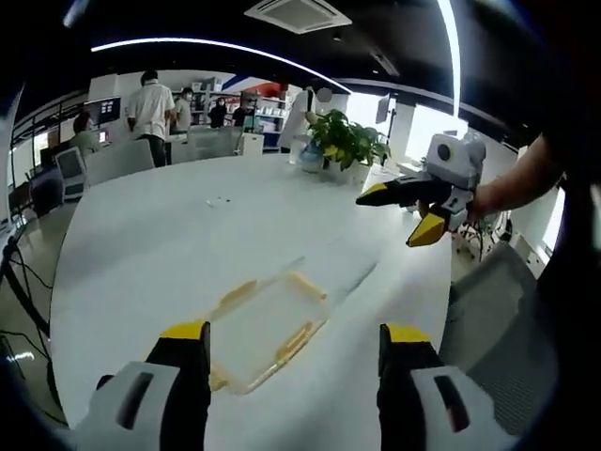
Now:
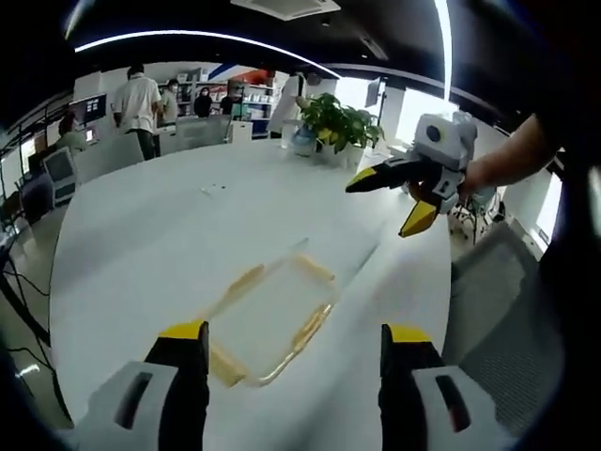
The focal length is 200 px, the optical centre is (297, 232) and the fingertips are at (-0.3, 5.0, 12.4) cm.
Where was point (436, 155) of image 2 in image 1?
[446, 175]
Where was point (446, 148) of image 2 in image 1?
[456, 167]
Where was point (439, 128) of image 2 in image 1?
[449, 146]
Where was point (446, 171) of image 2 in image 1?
[455, 189]
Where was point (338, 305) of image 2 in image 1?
[327, 323]
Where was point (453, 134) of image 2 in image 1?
[462, 154]
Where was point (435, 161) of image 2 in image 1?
[445, 181]
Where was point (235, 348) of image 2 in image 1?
[221, 357]
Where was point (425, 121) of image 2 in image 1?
[437, 141]
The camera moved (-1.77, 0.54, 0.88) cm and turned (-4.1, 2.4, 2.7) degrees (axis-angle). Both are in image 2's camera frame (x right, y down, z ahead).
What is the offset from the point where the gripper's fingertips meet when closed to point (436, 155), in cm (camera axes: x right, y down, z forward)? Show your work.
Match in image 1: (446, 175)
Lens distortion: too large to triangulate
Depth ≈ 19.6 cm
Right of the camera ≈ 17.9 cm
Down from the camera ≈ -10.0 cm
From the fingertips = (right, down, depth) - fingertips = (17.9, -10.0, 19.6) - (-0.3, 5.0, 12.4) = (18.2, -15.0, 7.2) cm
If I closed now, would that point be between the fingertips? no
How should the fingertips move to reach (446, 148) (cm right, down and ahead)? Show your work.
Match in image 1: (456, 167)
Lens distortion: too large to triangulate
Depth ≈ 17.4 cm
Right of the camera ≈ 18.0 cm
Down from the camera ≈ -10.2 cm
From the fingertips = (right, down, depth) - fingertips = (18.0, -10.2, 17.4) - (-0.3, 5.0, 12.4) = (18.3, -15.2, 5.0) cm
If I closed now, would that point be between the fingertips? no
